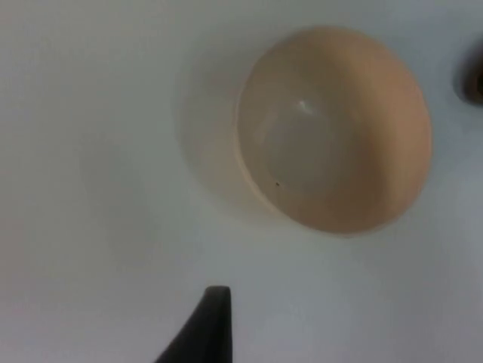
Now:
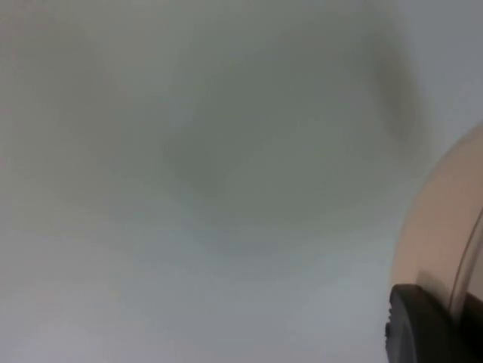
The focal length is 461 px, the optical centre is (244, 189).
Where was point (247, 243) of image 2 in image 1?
[224, 213]
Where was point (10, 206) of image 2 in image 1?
[34, 176]
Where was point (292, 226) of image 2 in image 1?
[259, 200]
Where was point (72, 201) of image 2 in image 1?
[86, 174]
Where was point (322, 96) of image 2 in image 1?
[277, 106]
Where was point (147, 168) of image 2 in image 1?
[148, 151]
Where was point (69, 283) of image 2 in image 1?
[77, 242]
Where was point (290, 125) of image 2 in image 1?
[255, 124]
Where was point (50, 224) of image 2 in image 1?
[67, 191]
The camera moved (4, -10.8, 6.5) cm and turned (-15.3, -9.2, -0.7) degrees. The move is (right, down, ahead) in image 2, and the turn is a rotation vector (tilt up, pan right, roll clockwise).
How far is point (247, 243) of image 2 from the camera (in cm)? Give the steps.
In image 1: (224, 213)
Lens distortion: small
With the camera's turn undone = (224, 213) rotated by (15.3, 9.2, 0.7) degrees = (300, 88)
Disparity in y = 88 - 243 = -155 px
Pixels from centre = 88 - 189 = -101 px
Depth = (focal length * move down - pixels from centre * move ahead) / disparity = (461 * (-10.8) - (-101) * 6.5) / (-155) = (-4978.8 - (-656.5)) / (-155) = -4322.3 / (-155) = 27.9 cm
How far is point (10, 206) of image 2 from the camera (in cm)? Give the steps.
In image 1: (34, 176)
Lens distortion: small
With the camera's turn undone = (34, 176) rotated by (15.3, 9.2, 0.7) degrees = (112, 51)
Disparity in y = 51 - 206 = -155 px
Pixels from centre = 51 - 189 = -138 px
Depth = (focal length * move down - pixels from centre * move ahead) / disparity = (461 * (-10.8) - (-138) * 6.5) / (-155) = (-4978.8 - (-897)) / (-155) = -4081.8 / (-155) = 26.3 cm
